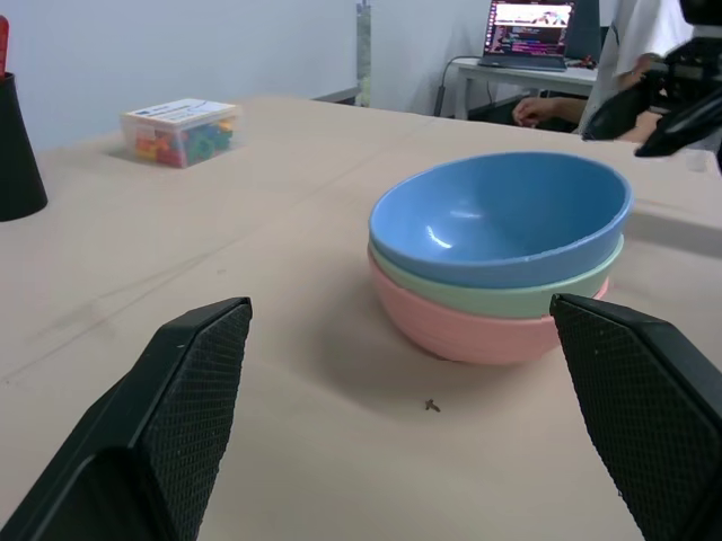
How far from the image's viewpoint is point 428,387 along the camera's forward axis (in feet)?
0.803

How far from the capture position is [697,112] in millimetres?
266

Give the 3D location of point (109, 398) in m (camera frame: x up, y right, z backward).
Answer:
(-0.018, -0.036, -0.062)

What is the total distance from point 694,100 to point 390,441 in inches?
10.86

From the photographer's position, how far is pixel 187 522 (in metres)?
0.067

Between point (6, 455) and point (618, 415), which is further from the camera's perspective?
point (6, 455)

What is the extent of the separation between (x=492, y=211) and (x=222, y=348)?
0.254m

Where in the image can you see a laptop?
[530, 25]

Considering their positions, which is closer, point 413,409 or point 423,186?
point 413,409

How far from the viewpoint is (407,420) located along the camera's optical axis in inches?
8.91

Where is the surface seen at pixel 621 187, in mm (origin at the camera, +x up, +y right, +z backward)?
(43, 132, -227)

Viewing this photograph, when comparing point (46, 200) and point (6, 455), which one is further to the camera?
point (46, 200)

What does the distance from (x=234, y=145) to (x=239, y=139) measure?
17 millimetres

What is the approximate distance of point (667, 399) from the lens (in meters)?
0.064

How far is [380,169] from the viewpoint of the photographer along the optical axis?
545 mm

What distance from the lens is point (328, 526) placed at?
0.596 feet

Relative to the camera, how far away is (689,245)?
1.216 feet

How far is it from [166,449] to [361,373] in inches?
7.82
